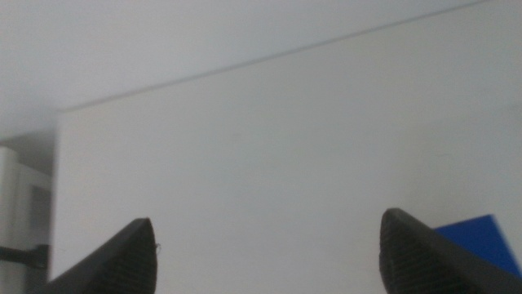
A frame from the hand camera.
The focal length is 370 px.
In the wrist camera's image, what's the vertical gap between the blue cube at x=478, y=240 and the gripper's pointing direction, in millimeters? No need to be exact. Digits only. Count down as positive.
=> 95
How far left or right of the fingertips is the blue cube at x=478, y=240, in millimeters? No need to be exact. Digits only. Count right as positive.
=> 157
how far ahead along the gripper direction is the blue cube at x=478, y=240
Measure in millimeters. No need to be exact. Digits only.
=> 128
